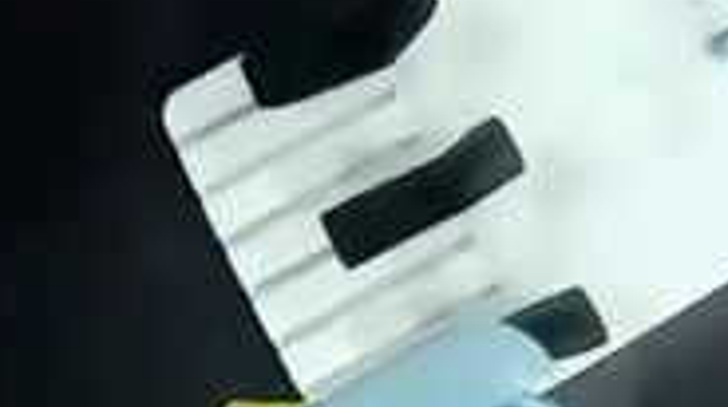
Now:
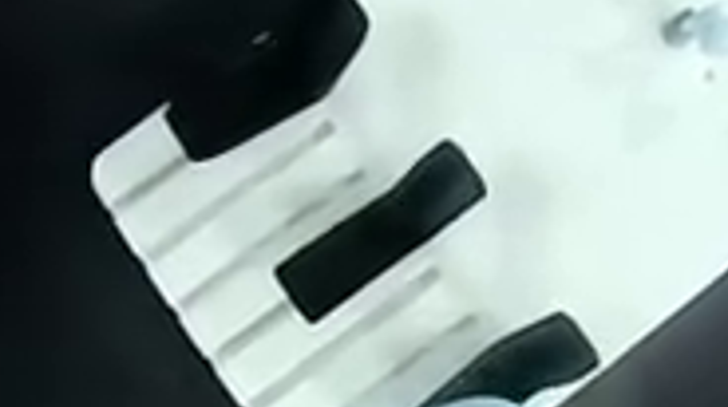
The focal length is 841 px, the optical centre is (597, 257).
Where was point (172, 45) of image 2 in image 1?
[253, 1]
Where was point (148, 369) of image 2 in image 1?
[189, 295]
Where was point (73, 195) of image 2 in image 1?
[143, 127]
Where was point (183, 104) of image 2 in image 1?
[258, 56]
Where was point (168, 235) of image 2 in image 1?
[227, 174]
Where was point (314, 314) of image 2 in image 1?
[352, 261]
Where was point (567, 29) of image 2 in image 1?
[621, 32]
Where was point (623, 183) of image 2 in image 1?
[654, 181]
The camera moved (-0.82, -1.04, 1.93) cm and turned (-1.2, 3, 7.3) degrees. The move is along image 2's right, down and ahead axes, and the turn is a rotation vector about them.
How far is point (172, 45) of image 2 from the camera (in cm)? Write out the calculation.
Same point in image 1: (253, 1)
Lens distortion: too large to triangulate
Depth by eye ≈ 25.3 cm
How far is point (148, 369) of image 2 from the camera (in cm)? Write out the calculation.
Same point in image 1: (189, 295)
Lens distortion: too large to triangulate
Depth by eye ≈ 24.5 cm
